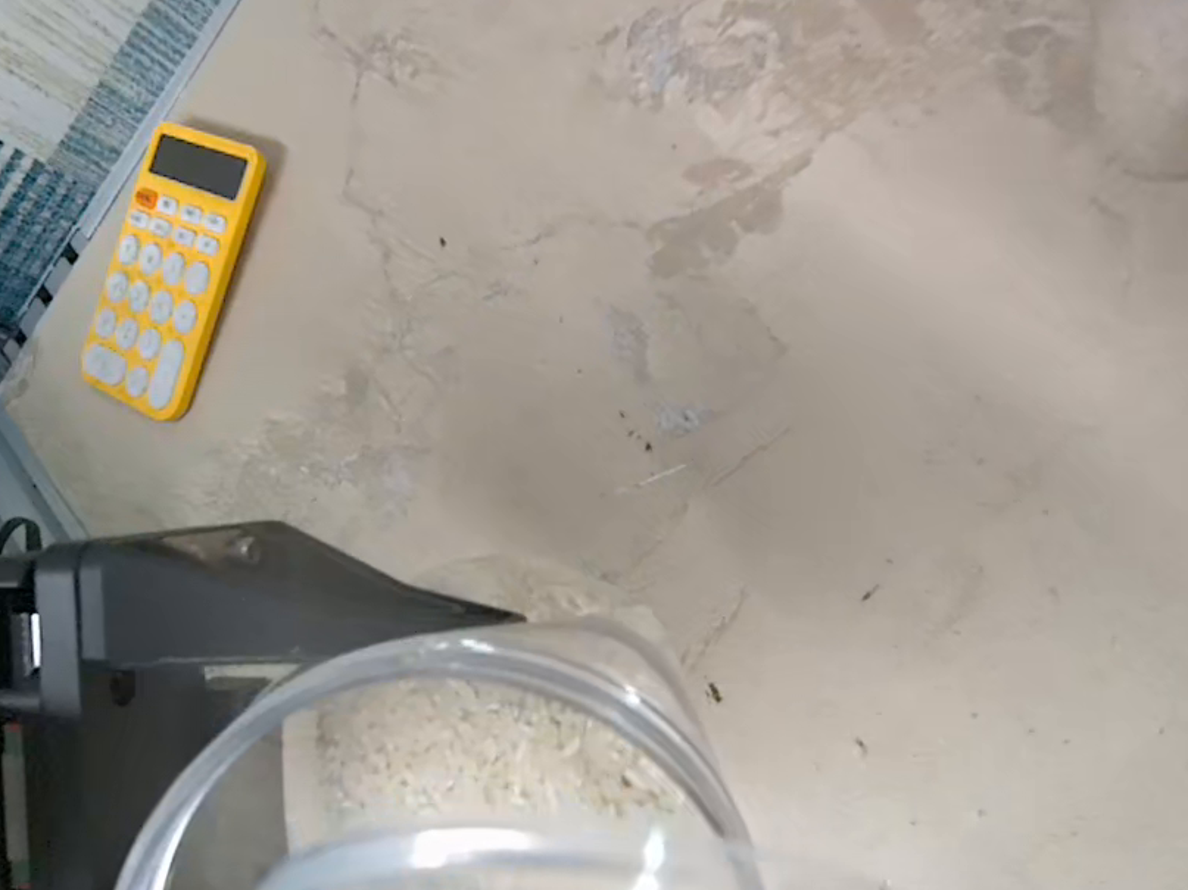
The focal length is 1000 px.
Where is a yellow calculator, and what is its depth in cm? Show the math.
Pixel: (193, 199)
Opposite edges: (122, 402), (208, 135)
Size in pixels = √((208 - 122)² + (402 - 135)²) = 281 px
Actual size ≈ 13.9 cm
Depth = focal length × actual size / size in pixels = 1000 × 13.9 / 281 = 49.5 cm
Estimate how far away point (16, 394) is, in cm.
58.3
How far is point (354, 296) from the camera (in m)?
0.481
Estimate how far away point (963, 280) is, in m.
0.355
